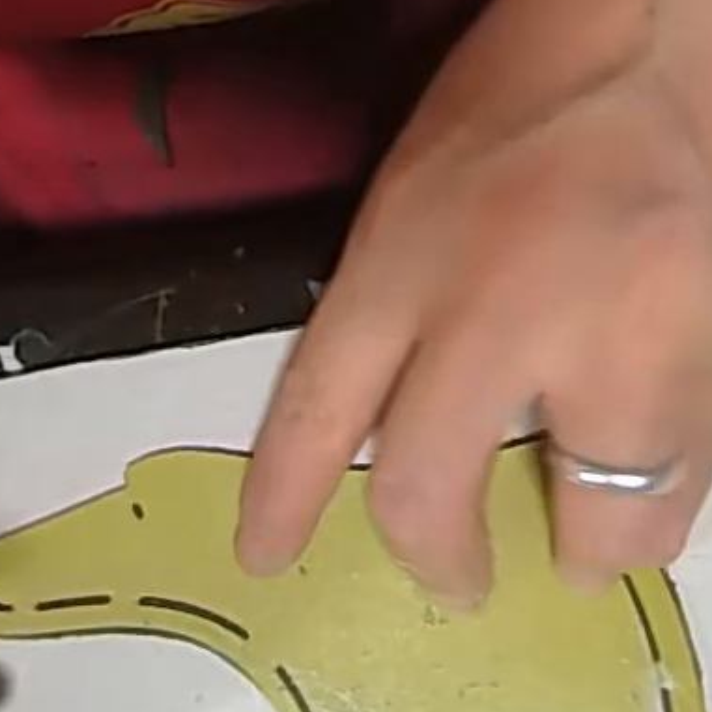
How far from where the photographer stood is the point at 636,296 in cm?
16.8

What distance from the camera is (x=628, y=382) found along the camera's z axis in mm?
172

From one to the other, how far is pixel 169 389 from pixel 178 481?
0.021 m

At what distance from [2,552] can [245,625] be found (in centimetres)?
5.4

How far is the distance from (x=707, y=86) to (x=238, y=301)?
4.72 inches

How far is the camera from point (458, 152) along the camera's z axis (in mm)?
181

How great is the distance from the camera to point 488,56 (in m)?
0.188

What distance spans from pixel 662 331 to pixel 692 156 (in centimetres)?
2.7

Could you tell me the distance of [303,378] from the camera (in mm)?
203

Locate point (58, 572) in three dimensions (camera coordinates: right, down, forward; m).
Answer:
(-0.062, 0.045, 0.233)

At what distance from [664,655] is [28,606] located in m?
0.132

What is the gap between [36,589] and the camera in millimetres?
232

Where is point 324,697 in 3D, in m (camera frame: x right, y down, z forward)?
(-0.006, 0.070, 0.226)

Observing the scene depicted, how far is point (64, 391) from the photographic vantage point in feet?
0.803

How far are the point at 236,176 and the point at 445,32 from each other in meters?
0.074

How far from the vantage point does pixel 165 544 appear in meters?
0.235

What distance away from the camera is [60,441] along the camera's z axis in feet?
0.798

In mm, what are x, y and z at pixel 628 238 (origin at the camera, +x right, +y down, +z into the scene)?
(42, -18, 168)
